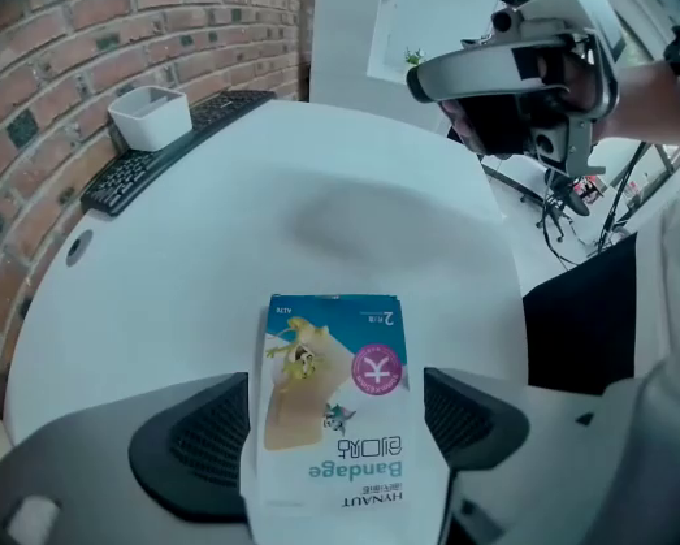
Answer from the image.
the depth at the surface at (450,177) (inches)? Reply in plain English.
In camera coordinates, the surface at (450,177) has a depth of 10.3 inches.

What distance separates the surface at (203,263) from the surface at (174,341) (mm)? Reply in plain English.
The vector from the surface at (203,263) to the surface at (174,341) has a length of 69 millimeters.

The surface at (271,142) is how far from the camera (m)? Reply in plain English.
From the viewpoint of this photo, the surface at (271,142) is 0.257 meters away.

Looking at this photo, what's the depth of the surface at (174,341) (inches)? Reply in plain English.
From the viewpoint of this photo, the surface at (174,341) is 4.6 inches away.

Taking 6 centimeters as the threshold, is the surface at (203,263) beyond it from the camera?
yep

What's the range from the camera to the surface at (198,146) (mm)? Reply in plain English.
Looking through the camera, the surface at (198,146) is about 246 millimeters away.

